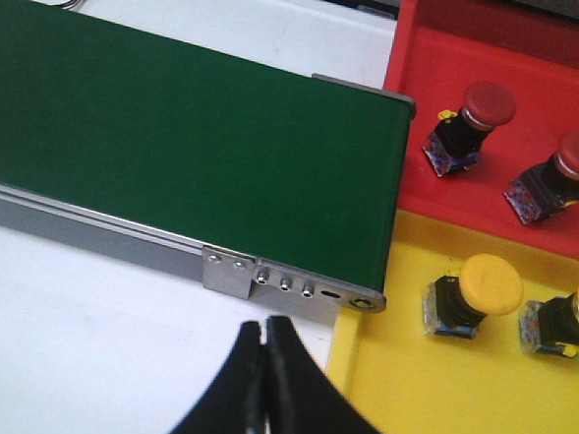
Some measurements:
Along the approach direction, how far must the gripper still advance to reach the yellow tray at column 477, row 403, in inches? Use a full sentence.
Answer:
Depth-wise, along the approach, the yellow tray at column 477, row 403 lies in front of the fingers by 6.5 inches.
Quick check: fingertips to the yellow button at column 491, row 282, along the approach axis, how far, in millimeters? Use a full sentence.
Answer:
Depth-wise, along the approach, the yellow button at column 491, row 282 lies in front of the fingers by 158 millimeters.
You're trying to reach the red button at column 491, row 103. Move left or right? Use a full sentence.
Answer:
To line up with the red button at column 491, row 103, the gripper must shift right.
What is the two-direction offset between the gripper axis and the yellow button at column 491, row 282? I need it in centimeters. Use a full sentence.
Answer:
The alignment correction needed for the yellow button at column 491, row 282 in the tool frame is 13.0 centimeters right and 6.1 centimeters down.
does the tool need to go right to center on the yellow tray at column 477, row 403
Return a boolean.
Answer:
True
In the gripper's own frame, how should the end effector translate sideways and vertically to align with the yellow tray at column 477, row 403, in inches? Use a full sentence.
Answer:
Aligning the claw with the yellow tray at column 477, row 403 in the gripper's own frame takes 5.5 inches right and 6.1 inches down.
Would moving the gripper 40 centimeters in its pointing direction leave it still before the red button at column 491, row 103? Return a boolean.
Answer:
False
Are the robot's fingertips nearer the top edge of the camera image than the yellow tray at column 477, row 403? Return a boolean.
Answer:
True.
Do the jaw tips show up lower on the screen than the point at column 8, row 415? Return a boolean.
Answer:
False.
